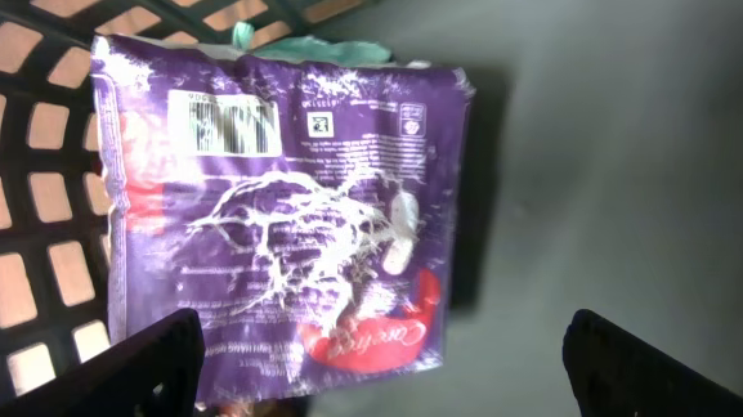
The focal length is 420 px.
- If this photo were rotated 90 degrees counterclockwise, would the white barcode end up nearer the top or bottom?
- bottom
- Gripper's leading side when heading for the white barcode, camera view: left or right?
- left
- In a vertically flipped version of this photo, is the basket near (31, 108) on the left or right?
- left
